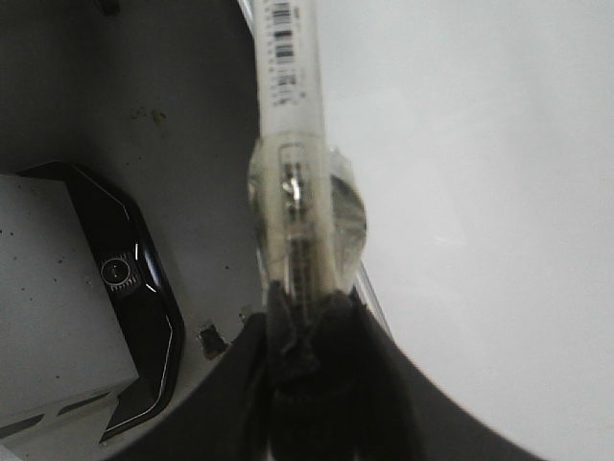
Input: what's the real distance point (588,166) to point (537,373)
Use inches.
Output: 5.8 in
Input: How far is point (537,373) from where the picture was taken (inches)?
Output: 13.2 in
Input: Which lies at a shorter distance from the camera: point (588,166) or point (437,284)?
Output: point (588,166)
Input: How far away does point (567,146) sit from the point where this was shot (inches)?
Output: 11.7 in
